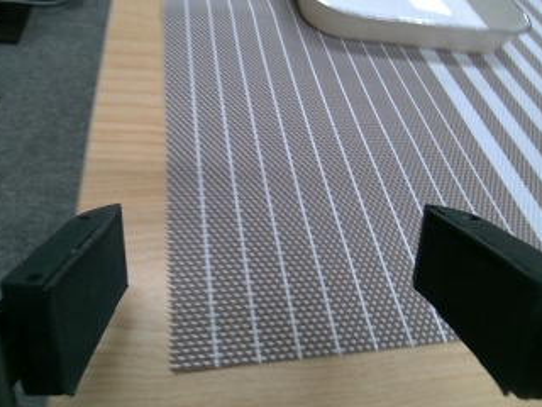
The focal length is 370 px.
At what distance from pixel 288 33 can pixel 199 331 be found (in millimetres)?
171

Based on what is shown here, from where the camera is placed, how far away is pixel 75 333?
0.066m

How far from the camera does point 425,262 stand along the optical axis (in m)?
0.097

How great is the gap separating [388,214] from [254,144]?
2.42 inches

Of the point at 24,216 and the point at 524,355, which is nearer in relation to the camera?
the point at 524,355

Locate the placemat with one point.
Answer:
[304, 170]

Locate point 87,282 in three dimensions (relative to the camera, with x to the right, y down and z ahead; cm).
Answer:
(-3.7, 1.6, 7.1)

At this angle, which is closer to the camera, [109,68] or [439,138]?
[109,68]

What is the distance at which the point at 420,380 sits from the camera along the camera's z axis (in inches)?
4.64

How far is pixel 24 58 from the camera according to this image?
40.62 inches

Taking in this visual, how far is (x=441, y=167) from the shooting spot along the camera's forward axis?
175 millimetres

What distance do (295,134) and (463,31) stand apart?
0.442 feet

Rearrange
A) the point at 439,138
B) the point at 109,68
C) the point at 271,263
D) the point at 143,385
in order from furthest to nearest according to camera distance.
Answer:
the point at 439,138 > the point at 109,68 > the point at 271,263 > the point at 143,385

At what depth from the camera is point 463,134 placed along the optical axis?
7.59 inches

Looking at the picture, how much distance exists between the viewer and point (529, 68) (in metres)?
0.248

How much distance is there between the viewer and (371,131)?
0.585 feet

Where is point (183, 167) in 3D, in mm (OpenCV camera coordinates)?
(-34, -14, 142)

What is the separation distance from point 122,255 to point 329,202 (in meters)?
0.085
